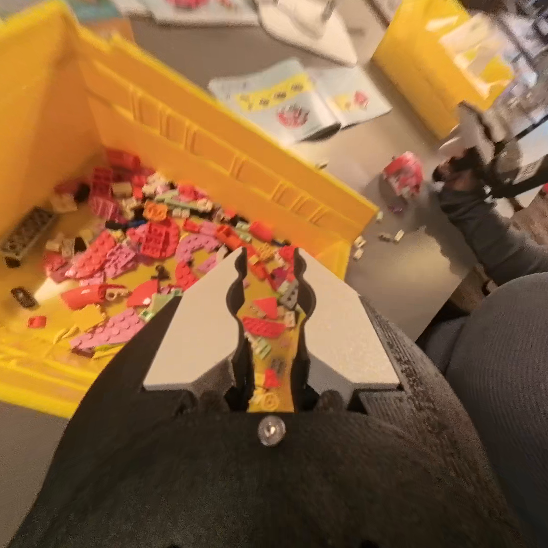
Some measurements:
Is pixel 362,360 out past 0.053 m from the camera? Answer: yes
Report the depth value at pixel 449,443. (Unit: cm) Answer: 5.2 cm
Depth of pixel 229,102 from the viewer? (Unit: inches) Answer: 12.7 in
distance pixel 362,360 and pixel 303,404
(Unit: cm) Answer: 16.5 cm
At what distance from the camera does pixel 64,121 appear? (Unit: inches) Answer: 7.3 in
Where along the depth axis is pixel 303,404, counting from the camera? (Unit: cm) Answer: 20.7 cm
